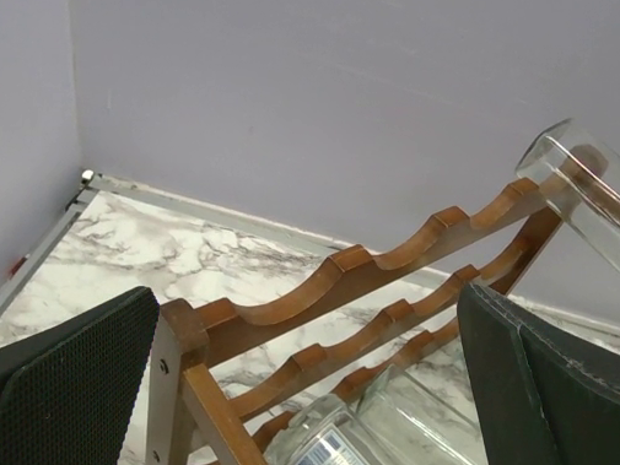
> What's the depth to pixel (290, 249), in cm? Roughly is fine.
Around 68 cm.
> Pixel (135, 458): more than 20 cm from the lens or not?
Yes.
> What's the distance to pixel (397, 0) from the camera position, in cm? Roughly is fine.
Around 50 cm.
> As seen in the photo, which lies farther from the camera: pixel (598, 362) or pixel (34, 194)?
Pixel (34, 194).
> If I'm looking through this camera, how far away is pixel (82, 233), in cm? Roughly is fine.
Around 62 cm.
> In three-dimensional space, how far apart are pixel (135, 458) and pixel (598, 362), in cm? Roughly is fine.
Around 45 cm.
